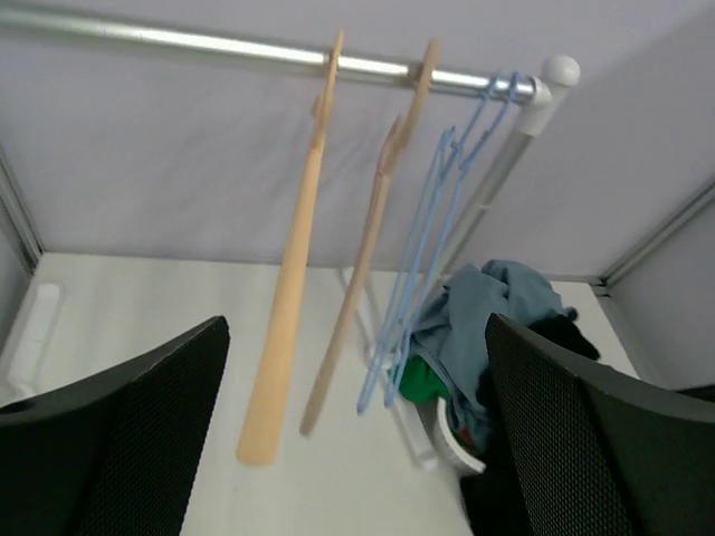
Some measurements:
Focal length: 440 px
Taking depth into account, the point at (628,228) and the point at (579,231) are 11.8cm apart.
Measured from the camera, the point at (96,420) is 7.6cm away.
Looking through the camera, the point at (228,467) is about 58.5cm away.
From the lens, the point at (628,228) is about 93.0cm away.
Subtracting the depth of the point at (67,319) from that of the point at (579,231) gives 26.2cm.
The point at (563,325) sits 67.4cm from the camera.
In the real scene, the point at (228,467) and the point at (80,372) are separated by 24.9cm, point to point.
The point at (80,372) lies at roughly 60.9cm from the camera.
